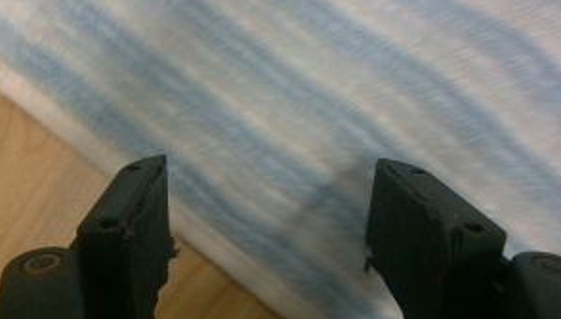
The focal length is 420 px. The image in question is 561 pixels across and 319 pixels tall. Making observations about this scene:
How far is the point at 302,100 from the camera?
0.12m

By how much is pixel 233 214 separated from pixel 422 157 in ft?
0.18

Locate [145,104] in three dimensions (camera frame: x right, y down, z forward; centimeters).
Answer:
(-4.0, -1.7, 12.1)

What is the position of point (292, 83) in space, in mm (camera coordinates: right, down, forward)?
(3, -22, 121)

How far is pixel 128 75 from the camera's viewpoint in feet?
0.40

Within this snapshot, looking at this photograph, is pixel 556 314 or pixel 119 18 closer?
pixel 556 314

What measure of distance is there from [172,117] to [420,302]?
0.08 meters

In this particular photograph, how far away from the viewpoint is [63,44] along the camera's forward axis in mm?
121

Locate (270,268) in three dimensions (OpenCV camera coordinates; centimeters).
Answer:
(-0.3, 3.2, 12.1)

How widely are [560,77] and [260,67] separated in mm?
81

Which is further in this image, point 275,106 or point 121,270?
point 275,106

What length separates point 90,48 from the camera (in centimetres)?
12.1

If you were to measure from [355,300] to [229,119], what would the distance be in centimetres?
6.4

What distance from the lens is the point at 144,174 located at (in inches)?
3.24

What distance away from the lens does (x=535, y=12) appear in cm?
12.1

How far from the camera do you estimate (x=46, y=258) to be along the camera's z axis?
0.201ft

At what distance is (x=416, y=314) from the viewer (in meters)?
0.08

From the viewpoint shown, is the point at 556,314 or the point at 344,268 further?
the point at 344,268

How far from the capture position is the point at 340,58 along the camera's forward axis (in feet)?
0.40
